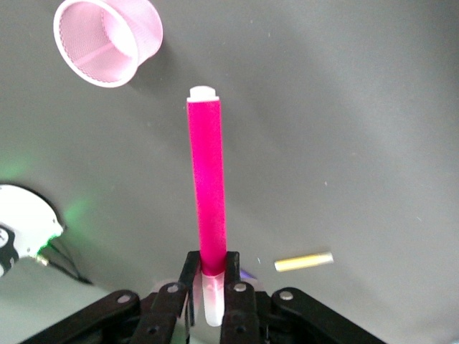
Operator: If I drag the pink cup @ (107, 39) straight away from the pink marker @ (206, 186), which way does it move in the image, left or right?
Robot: Left
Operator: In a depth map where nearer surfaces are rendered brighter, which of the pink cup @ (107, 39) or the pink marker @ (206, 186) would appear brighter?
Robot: The pink marker
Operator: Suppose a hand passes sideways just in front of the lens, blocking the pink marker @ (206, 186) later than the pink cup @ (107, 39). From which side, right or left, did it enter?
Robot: Left
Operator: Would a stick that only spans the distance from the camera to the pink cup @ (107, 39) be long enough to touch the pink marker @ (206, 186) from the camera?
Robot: Yes
